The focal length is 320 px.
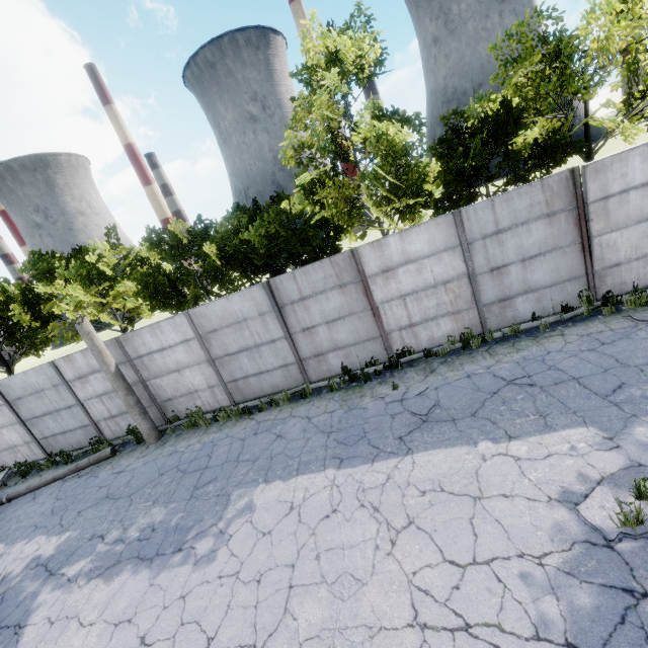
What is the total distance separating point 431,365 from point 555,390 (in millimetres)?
3120

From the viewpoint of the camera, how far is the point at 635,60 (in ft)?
37.7

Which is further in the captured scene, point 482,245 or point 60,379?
point 60,379

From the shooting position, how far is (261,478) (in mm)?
7434

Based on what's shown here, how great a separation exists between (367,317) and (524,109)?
1000 centimetres

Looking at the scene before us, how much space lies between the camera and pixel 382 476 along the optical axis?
6199mm

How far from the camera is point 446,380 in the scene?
27.3 feet

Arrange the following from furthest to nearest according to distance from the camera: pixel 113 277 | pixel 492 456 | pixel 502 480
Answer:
pixel 113 277
pixel 492 456
pixel 502 480

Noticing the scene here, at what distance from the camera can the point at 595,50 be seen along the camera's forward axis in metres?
12.9

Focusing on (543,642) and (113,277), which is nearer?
(543,642)

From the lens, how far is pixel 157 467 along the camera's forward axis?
9.62m

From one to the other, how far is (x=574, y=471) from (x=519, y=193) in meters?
6.73

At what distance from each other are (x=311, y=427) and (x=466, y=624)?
17.3 ft

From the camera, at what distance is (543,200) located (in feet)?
27.6

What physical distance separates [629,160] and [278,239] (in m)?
9.78

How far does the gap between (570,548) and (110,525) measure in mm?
9323

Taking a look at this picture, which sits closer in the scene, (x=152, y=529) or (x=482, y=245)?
(x=152, y=529)

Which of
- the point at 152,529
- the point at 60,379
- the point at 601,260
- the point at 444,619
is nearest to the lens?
the point at 444,619

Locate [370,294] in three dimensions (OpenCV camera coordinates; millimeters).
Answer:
(1392, -902, 9789)

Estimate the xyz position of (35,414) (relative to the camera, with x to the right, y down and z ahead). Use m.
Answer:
(-11.41, 3.59, 12.84)

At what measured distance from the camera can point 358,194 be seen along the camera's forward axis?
13297 millimetres

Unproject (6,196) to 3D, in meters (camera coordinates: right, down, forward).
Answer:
(-77.82, -31.15, 79.44)

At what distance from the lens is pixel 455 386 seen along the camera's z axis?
26.1 ft
